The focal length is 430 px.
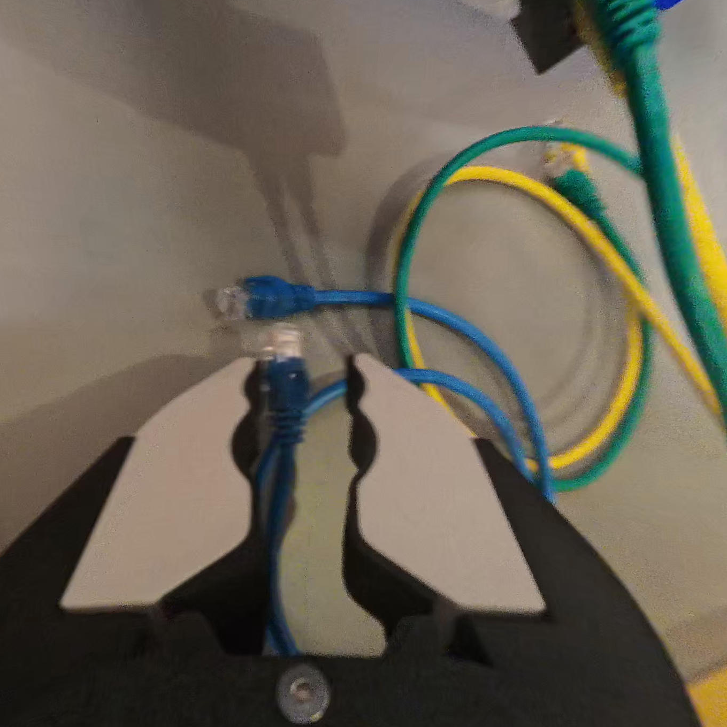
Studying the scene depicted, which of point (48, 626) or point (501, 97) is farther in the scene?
point (501, 97)

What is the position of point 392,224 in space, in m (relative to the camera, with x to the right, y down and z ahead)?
(0.011, -0.066, 0.218)

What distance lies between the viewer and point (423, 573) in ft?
0.216

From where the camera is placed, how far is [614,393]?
27.1 centimetres

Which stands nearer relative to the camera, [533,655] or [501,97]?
[533,655]

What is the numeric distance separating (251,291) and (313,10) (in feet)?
0.498

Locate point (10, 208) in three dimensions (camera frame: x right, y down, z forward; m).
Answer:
(-0.124, -0.054, 0.139)

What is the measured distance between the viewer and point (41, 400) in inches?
5.25

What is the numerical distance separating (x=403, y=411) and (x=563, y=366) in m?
0.182

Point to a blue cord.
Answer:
[283,398]

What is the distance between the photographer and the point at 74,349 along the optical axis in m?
0.141

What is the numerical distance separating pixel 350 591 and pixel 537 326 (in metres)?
0.210

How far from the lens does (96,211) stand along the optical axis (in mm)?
153

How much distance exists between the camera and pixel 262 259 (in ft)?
0.598

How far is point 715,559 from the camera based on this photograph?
288 millimetres

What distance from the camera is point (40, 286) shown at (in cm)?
14.0
